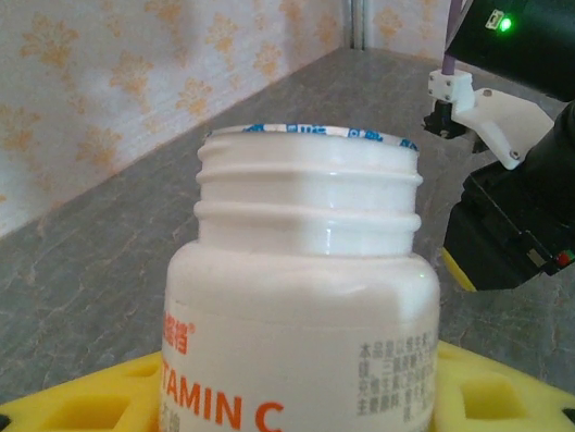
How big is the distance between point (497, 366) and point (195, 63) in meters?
0.56

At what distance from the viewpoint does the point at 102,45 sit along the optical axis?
462 mm

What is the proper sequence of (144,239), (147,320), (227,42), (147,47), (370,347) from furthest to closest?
(227,42) → (147,47) → (144,239) → (147,320) → (370,347)

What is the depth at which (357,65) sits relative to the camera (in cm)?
67.7

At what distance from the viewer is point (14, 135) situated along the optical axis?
1.415 ft

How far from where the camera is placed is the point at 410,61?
664 millimetres

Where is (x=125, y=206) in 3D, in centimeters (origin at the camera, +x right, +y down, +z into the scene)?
(-17.8, -1.1, 46.9)

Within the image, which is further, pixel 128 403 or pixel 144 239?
pixel 144 239

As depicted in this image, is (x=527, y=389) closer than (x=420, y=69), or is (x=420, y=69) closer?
(x=527, y=389)

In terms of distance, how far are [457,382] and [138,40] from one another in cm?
52.0

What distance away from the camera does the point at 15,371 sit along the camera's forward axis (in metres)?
0.33

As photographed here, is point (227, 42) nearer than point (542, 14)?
No

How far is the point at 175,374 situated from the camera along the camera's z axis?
0.06 metres

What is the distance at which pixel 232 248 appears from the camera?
2.41 inches

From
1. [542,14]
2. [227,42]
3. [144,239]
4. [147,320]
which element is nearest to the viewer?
[542,14]

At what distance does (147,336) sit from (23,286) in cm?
14.8

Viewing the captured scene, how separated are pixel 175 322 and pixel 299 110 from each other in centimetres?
54.7

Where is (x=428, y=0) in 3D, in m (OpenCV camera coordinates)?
(0.221, -0.336, 0.653)

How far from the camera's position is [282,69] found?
0.68m

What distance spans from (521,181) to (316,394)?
224 millimetres

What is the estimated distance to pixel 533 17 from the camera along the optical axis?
16.1cm

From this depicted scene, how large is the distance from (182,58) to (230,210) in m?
0.54

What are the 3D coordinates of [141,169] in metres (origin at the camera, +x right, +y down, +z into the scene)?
(-0.178, -0.057, 0.521)
